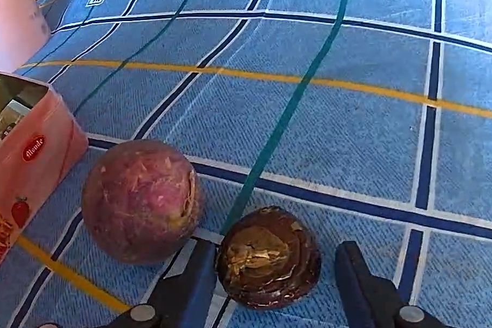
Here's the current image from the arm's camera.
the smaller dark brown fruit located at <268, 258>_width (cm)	4
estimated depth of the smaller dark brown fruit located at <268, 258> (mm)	106
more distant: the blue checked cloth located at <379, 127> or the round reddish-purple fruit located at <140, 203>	blue checked cloth
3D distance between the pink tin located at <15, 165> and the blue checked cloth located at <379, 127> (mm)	200
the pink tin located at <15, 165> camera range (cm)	14
